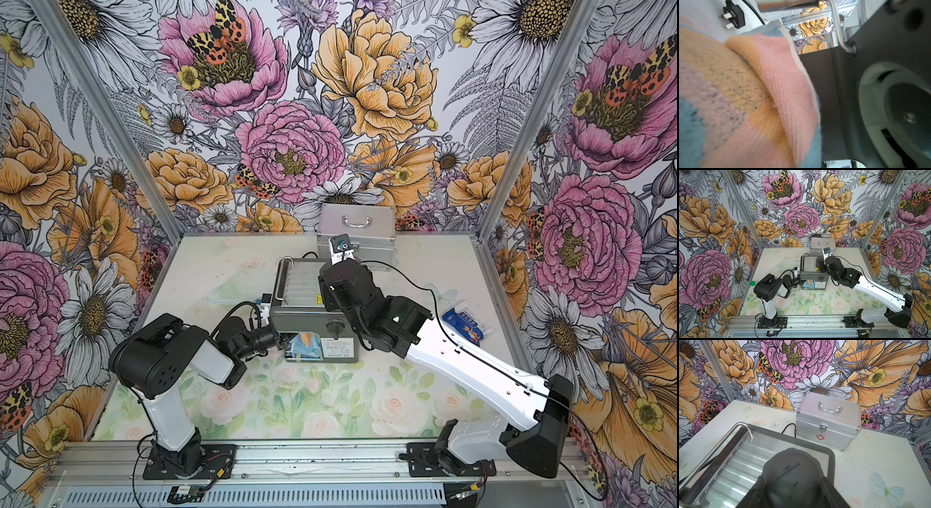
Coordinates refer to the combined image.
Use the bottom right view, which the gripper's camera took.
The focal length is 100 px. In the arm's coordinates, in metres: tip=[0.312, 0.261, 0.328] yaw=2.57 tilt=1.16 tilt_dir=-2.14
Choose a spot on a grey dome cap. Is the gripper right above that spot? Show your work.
Grey dome cap: pixel (791, 470)
Spot straight below the gripper: (793, 481)
Offset right in the picture ≈ -0.001 m
Offset up in the picture ≈ 0.008 m
Picture right, in the arm's axes = (cos(yaw), sin(yaw)) = (cos(2.57), sin(2.57)) = (-0.841, 0.541)
Picture up, in the arm's axes = (-sin(yaw), cos(yaw)) = (-0.541, -0.841)
Move = offset right × picture right + offset up × picture up = -0.001 × (-0.841, 0.541) + 0.008 × (-0.541, -0.841) = (-0.003, -0.007) m
New position = tip + move = (0.312, 0.261) + (-0.003, -0.007) = (0.309, 0.254) m
Distance to move = √((-0.003)² + (-0.007)²) = 0.008 m
Lined up (within 0.02 m)? 0.008 < 0.02, so yes
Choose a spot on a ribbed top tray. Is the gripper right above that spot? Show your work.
Ribbed top tray: pixel (740, 470)
Spot straight below the gripper: (793, 481)
Offset right in the picture ≈ -0.087 m
Offset up in the picture ≈ 0.027 m
Picture right, in the arm's axes = (cos(yaw), sin(yaw)) = (cos(2.57), sin(2.57)) = (-0.841, 0.541)
Picture up, in the arm's axes = (-sin(yaw), cos(yaw)) = (-0.541, -0.841)
Move = offset right × picture right + offset up × picture up = -0.087 × (-0.841, 0.541) + 0.027 × (-0.541, -0.841) = (0.059, -0.070) m
New position = tip + move = (0.312, 0.261) + (0.059, -0.070) = (0.371, 0.191) m
Distance to move = √(0.059² + (-0.070)²) = 0.092 m
Lined up (within 0.02 m)? 0.092 ≥ 0.02, so no
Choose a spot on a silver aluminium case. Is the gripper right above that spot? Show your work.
Silver aluminium case: pixel (828, 425)
Spot straight below the gripper: (793, 481)
Offset right in the picture ≈ 0.146 m
Offset up in the picture ≈ 0.237 m
Picture right, in the arm's axes = (cos(yaw), sin(yaw)) = (cos(2.57), sin(2.57)) = (-0.841, 0.541)
Picture up, in the arm's axes = (-sin(yaw), cos(yaw)) = (-0.541, -0.841)
Move = offset right × picture right + offset up × picture up = 0.146 × (-0.841, 0.541) + 0.237 × (-0.541, -0.841) = (-0.251, -0.120) m
New position = tip + move = (0.312, 0.261) + (-0.251, -0.120) = (0.061, 0.141) m
Distance to move = √((-0.251)² + (-0.120)²) = 0.278 m
Lined up (within 0.02 m)? 0.278 ≥ 0.02, so no
